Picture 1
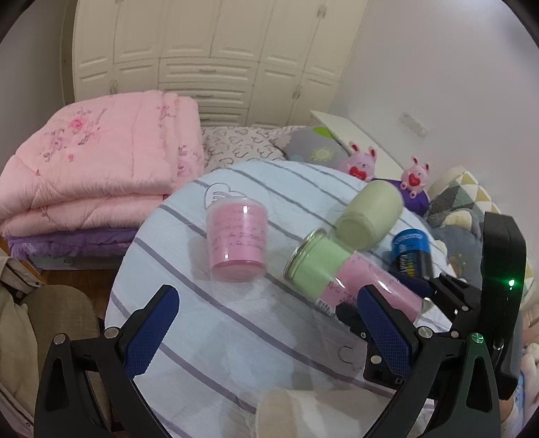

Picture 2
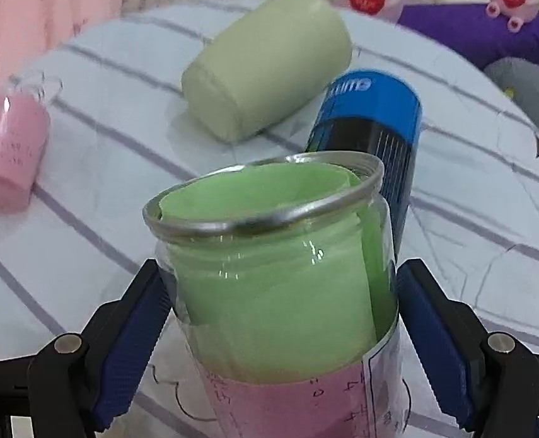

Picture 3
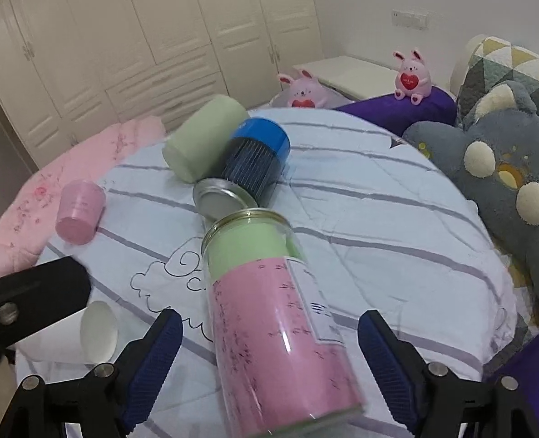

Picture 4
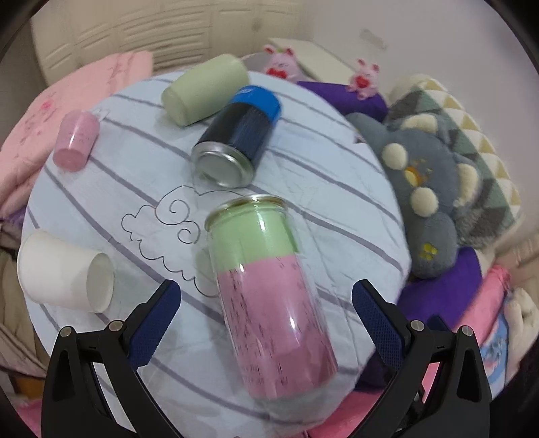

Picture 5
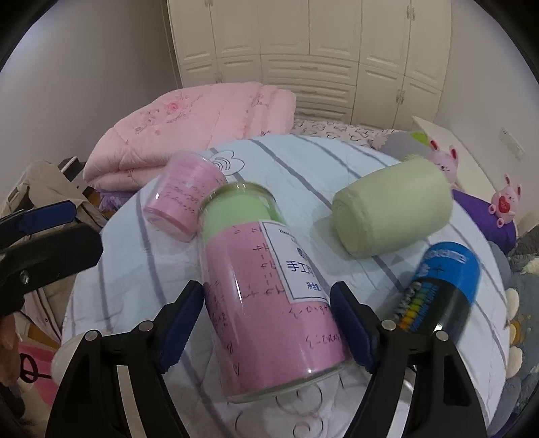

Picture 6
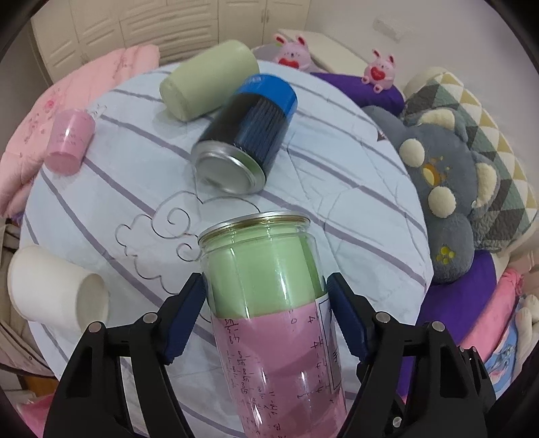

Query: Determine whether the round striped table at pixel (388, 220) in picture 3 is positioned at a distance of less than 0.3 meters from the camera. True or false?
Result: True
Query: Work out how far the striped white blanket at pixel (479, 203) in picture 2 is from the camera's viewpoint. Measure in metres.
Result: 0.237 meters
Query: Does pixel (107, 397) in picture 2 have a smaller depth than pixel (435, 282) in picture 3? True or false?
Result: True
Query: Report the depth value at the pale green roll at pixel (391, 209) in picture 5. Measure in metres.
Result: 0.137 meters
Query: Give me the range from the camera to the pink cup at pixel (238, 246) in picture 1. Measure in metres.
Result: 0.191 meters
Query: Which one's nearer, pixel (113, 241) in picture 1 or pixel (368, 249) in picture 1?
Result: Pixel (368, 249) in picture 1
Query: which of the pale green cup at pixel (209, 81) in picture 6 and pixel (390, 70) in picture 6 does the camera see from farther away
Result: Pixel (390, 70) in picture 6
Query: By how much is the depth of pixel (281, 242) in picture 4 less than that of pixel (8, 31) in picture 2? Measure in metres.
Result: 0.531 meters
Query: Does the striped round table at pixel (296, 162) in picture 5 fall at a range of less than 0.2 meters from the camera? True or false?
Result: False
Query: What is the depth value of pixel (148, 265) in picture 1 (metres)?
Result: 0.202 meters
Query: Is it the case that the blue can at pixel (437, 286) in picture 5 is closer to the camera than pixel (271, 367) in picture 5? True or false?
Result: False
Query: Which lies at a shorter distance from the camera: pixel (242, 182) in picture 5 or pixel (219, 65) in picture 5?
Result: Pixel (242, 182) in picture 5
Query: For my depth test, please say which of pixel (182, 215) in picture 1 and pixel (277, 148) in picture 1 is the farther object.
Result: Pixel (277, 148) in picture 1
